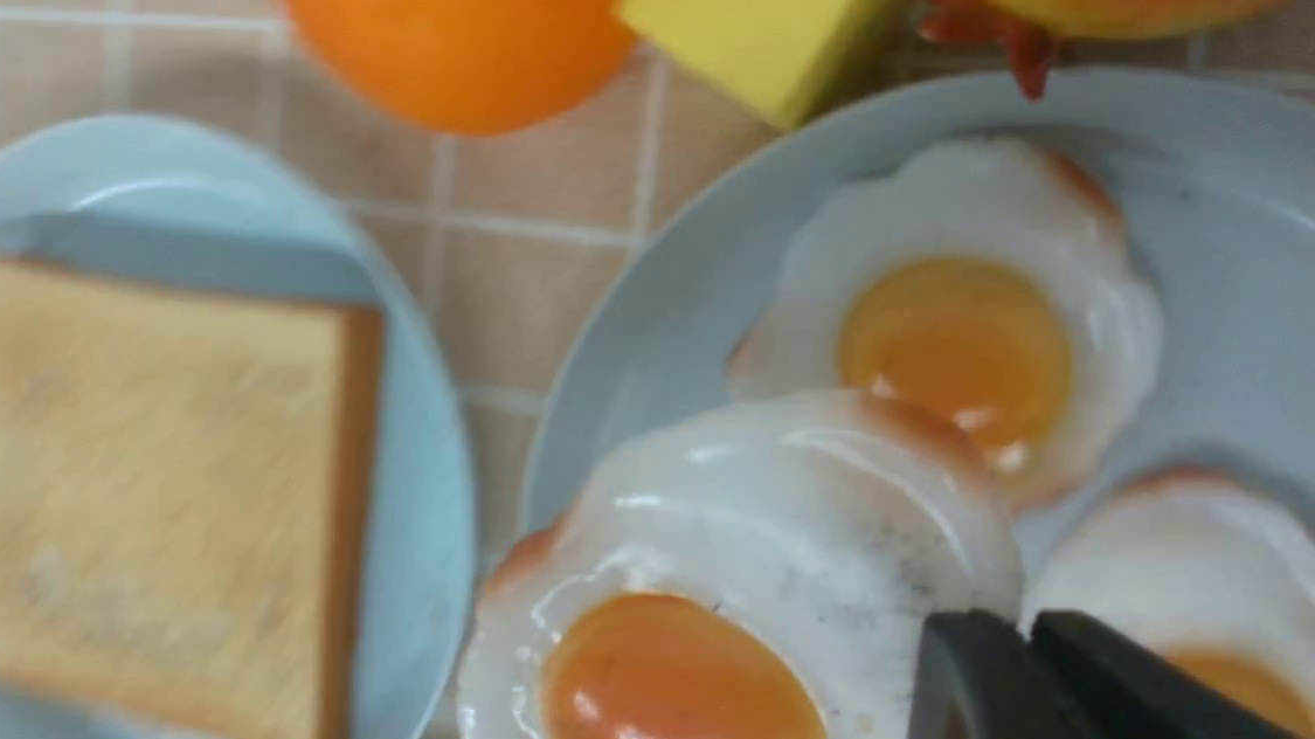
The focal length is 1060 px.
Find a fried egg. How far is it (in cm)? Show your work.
Location: (964, 304)
Endpoints: (796, 236), (1156, 377)
Apparent size = √((1156 − 796)² + (377 − 236)²) = 387 px
Physical size ≈ 6.8 cm
Depth = focal length × physical size / apparent size = 1060 × 6.8 / 387 = 18.6 cm
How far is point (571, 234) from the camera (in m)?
0.231
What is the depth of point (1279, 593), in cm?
18.1
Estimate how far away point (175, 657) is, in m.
0.262
